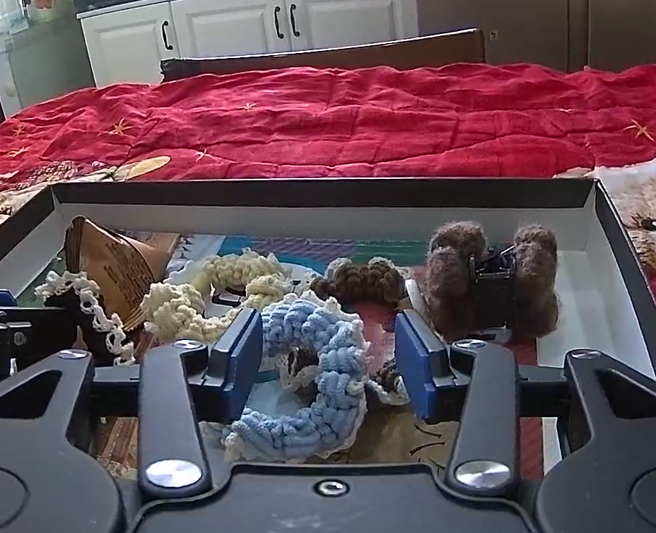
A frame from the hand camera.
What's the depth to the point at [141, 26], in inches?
about 68.6 in

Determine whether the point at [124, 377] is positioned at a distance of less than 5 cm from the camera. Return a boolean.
false

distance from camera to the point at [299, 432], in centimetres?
about 16.0 cm

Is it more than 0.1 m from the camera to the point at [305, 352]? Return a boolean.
true

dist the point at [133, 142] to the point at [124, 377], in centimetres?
about 40.5 cm

